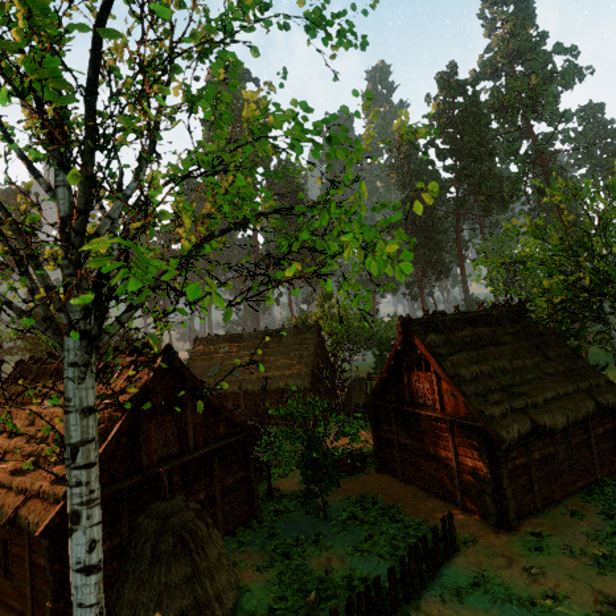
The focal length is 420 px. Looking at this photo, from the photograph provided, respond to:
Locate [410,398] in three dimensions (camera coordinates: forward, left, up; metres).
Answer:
(20.53, -4.98, -4.28)

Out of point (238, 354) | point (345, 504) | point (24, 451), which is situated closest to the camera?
point (24, 451)

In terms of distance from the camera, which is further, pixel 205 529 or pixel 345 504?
pixel 345 504

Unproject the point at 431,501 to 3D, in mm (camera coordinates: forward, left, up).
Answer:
(18759, -5399, -8296)

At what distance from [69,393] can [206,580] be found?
7.31 meters

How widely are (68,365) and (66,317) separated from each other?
36.1 inches

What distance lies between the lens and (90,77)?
19.1ft

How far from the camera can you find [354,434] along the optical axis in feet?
62.6

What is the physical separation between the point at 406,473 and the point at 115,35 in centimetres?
2130

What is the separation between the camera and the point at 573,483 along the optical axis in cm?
1767

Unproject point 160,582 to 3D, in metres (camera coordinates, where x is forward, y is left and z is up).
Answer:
(11.82, 3.82, -7.12)

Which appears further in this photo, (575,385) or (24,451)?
(575,385)

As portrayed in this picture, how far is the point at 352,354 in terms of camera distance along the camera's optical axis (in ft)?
143

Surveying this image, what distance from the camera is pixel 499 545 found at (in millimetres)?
14864

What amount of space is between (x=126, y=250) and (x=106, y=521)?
12647 millimetres

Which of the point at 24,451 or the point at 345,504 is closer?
the point at 24,451

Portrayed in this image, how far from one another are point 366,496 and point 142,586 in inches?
435

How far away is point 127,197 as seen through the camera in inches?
359

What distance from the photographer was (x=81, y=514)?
8.27 m

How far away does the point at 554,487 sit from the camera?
17.2 m

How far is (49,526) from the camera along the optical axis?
12.9 m

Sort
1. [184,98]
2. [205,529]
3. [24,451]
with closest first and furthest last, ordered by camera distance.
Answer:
[184,98] < [205,529] < [24,451]

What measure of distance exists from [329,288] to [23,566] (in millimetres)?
15663
